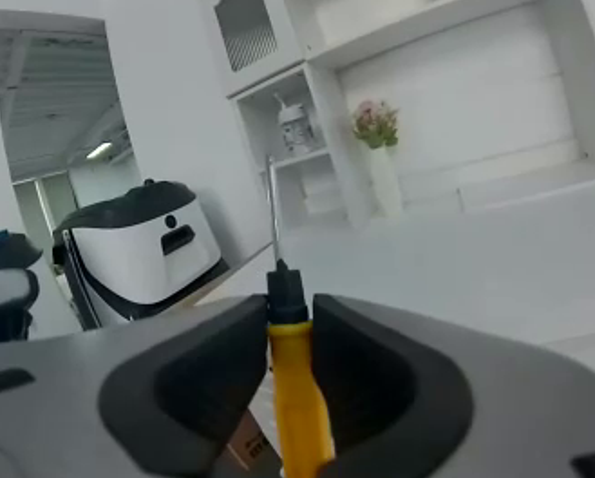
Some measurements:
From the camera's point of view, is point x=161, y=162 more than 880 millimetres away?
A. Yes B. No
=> A.
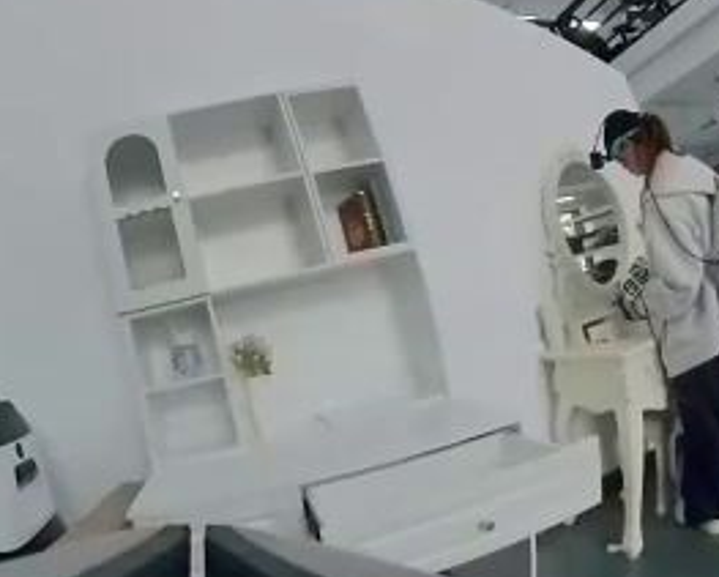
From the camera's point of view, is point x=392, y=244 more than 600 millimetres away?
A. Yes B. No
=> A.
